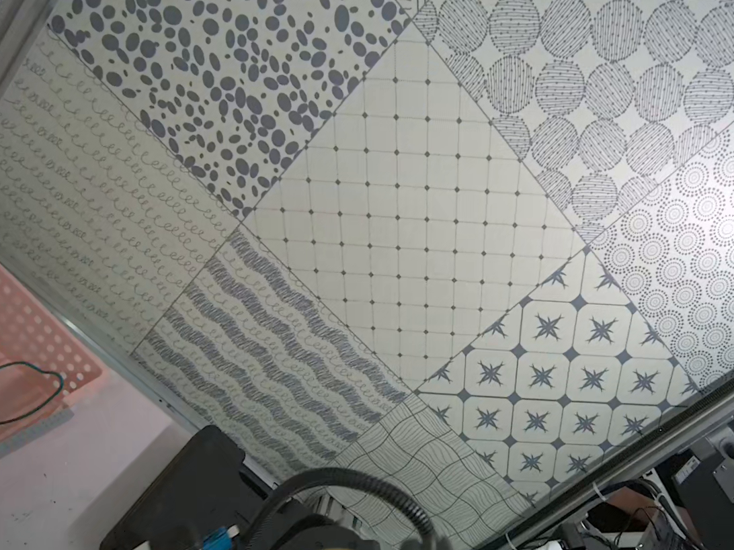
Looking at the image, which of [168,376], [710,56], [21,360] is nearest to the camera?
[710,56]

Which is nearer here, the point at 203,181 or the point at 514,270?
the point at 514,270

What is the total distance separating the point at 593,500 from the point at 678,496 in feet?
0.763

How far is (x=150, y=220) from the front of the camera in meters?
0.702

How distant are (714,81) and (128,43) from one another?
0.727 meters

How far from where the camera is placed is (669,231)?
575mm

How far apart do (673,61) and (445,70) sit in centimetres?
27.3

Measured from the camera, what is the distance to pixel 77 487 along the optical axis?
21.64 inches

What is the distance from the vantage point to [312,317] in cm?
70.5

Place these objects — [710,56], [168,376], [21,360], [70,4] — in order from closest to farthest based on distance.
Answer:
[710,56]
[21,360]
[70,4]
[168,376]

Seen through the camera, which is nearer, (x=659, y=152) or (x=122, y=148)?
(x=659, y=152)

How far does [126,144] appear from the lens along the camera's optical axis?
0.675 metres

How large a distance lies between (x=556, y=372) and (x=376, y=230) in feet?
1.128

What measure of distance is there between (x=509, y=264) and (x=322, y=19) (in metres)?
0.376

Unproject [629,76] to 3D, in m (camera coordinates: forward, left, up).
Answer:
(0.530, -0.320, 0.225)

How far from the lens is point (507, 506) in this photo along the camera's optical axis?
30.04 inches

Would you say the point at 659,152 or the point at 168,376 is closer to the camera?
the point at 659,152

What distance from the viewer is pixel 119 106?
0.661 m

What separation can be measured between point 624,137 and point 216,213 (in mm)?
558

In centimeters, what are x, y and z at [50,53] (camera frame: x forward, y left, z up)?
(65.8, 39.8, 26.2)

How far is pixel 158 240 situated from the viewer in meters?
0.709

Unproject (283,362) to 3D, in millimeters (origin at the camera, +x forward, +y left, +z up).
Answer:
(738, 129, -133)

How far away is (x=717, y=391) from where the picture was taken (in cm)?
63.2
